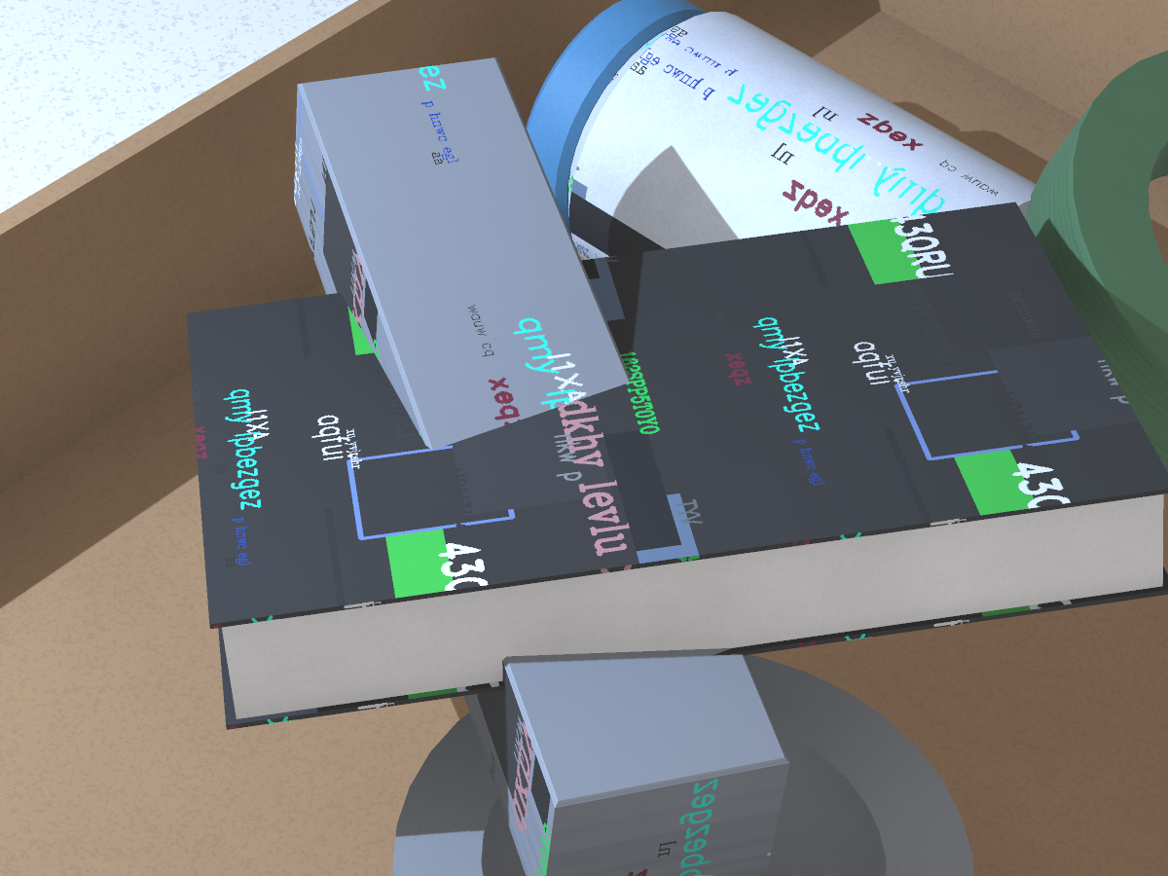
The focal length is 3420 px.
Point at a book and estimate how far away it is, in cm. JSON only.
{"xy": [679, 485], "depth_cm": 64.0}
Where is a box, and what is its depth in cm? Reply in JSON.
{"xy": [489, 352], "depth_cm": 67.8}
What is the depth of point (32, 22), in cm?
90.1
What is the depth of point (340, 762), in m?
0.72
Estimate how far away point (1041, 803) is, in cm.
71.5
